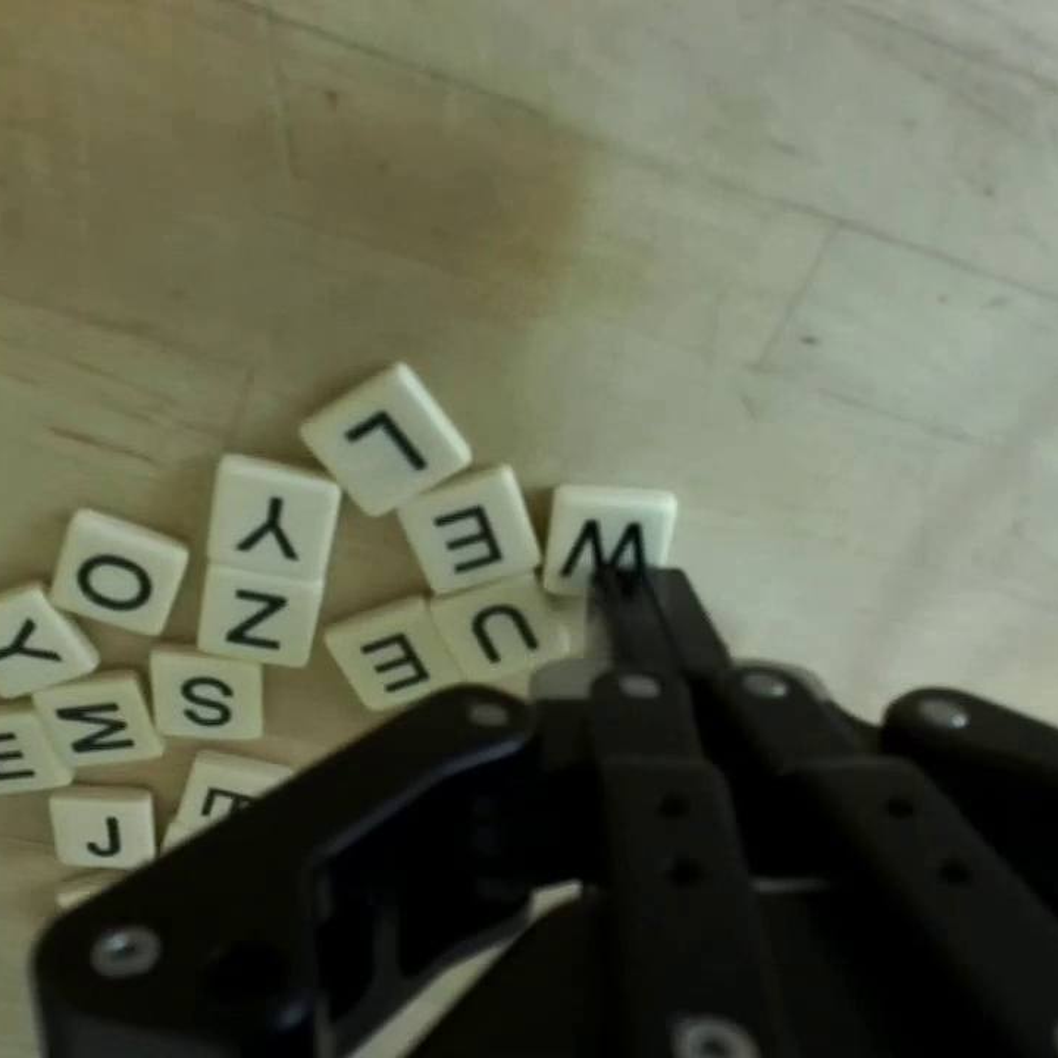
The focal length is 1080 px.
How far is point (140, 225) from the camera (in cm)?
14.4
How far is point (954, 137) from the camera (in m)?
0.14
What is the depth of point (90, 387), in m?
0.16
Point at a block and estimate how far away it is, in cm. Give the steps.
Pixel: (381, 435)
Edge pixels: (335, 476), (439, 407)
Size in the image = sqrt((439 - 335)^2 + (476 - 407)^2) = 125 px
Physical size ≈ 1.9 cm
Distance = focal length * physical size / size in the image = 1080 * 1.9 / 125 = 16.4 cm
